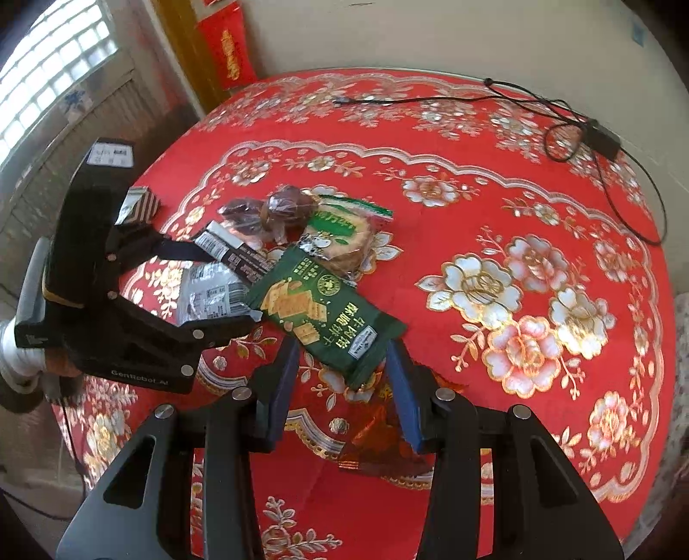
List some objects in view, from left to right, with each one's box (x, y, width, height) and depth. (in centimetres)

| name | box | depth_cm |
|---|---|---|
| brown wrapped snack | [218, 186, 98, 58] | 18.0 |
| green snack packet | [245, 246, 161, 143] | 15.9 |
| brown wrapped snack | [337, 371, 129, 107] | 11.0 |

